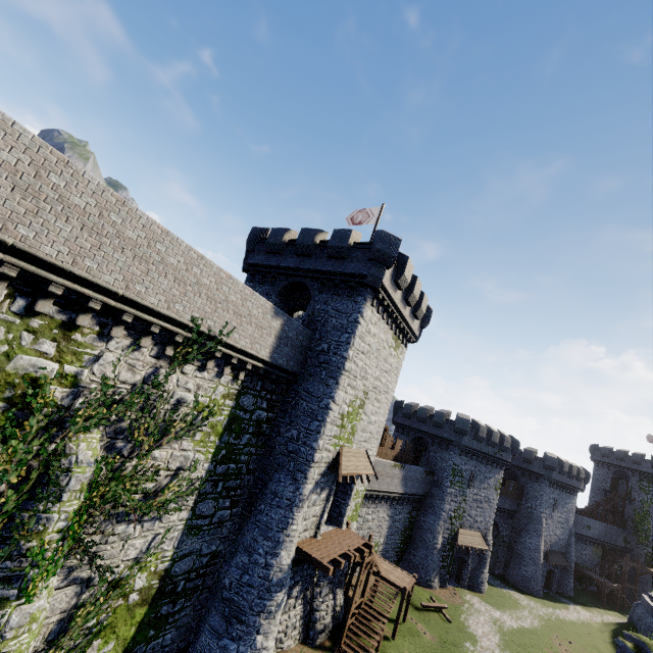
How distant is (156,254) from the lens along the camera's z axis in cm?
1057

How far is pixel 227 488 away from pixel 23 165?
1448 centimetres

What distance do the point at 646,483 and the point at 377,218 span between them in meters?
70.5

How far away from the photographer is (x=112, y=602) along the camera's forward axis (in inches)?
470

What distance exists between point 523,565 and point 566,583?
9366 millimetres

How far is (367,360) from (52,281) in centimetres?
1547

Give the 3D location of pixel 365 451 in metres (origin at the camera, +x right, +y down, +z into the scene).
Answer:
(2.69, 8.57, 22.38)

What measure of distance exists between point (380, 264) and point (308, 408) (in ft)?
29.2

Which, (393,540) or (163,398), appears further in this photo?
(393,540)

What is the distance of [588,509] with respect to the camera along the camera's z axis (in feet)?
175

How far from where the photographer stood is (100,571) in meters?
11.1

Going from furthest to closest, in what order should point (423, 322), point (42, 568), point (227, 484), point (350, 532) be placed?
point (423, 322), point (350, 532), point (227, 484), point (42, 568)

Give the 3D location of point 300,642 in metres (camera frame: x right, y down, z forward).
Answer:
(-1.45, 17.62, 18.22)

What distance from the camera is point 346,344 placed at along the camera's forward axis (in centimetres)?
1798

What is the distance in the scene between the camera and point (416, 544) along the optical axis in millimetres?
33812

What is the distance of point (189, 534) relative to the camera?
14.4m

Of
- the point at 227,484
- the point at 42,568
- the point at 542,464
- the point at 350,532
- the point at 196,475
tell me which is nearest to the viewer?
the point at 42,568

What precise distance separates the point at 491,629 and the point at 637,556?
1791 inches

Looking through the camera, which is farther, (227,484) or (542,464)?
(542,464)

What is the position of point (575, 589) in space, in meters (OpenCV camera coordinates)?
(36.91, 38.88, 48.31)

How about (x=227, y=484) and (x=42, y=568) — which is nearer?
(x=42, y=568)

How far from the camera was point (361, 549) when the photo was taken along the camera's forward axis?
62.4 ft

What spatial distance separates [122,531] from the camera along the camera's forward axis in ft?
38.7
